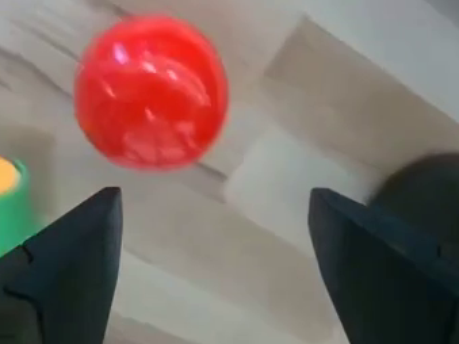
Query: What's the red ball at x=149, y=92's width? Give it in cm. Return JSON.
Result: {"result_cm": 5}
